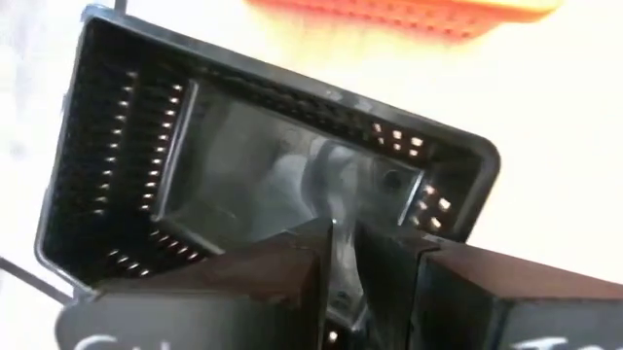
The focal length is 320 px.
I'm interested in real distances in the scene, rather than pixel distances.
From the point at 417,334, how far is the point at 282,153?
232 millimetres

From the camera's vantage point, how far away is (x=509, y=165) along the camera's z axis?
0.259 m

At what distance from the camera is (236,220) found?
0.993 ft

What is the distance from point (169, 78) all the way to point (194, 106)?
0.034 meters

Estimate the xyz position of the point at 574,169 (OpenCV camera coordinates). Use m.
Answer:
(0.205, -0.007, 0.246)

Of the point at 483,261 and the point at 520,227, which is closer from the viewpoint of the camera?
the point at 483,261

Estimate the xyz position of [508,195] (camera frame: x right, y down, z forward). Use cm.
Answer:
(16.2, 1.4, 26.1)

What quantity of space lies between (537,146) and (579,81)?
0.056 metres

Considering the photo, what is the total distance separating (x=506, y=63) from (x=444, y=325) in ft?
0.876

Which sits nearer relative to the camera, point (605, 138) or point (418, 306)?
point (418, 306)

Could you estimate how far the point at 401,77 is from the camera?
27.5 centimetres

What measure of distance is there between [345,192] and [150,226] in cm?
19.5

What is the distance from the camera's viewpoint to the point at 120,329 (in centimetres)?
3.7

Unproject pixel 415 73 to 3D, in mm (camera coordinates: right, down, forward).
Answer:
(87, -91, 272)

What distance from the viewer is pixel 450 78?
0.265m

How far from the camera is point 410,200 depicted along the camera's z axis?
0.247m

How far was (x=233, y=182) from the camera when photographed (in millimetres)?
301

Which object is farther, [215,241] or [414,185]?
[215,241]

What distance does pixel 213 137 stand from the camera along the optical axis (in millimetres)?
305

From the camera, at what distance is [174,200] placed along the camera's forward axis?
0.320 metres

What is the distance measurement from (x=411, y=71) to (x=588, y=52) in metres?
0.129
